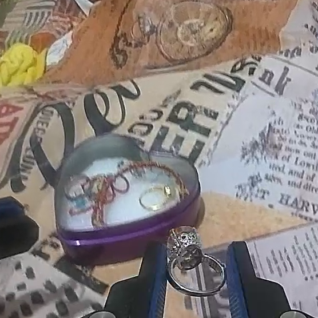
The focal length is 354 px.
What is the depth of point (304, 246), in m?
0.224
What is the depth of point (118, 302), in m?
0.087
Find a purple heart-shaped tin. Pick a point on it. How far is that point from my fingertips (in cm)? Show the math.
Where the fingertips would meet: pixel (194, 263), depth ≈ 12.9 cm
Purple heart-shaped tin: pixel (144, 231), depth ≈ 20.9 cm
Forward = object depth − fingertip depth = 20.9 − 12.9 = 8.0 cm
Right of the fingertips ≈ -2.9 cm
Down from the fingertips ≈ 0.3 cm
Straight-line distance = √(forward² + right² + down²) = √(8.0² + (-2.9)² + 0.3²) = 8.5 cm
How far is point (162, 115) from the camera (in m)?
0.315
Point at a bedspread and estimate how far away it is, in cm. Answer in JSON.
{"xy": [316, 131], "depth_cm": 29.7}
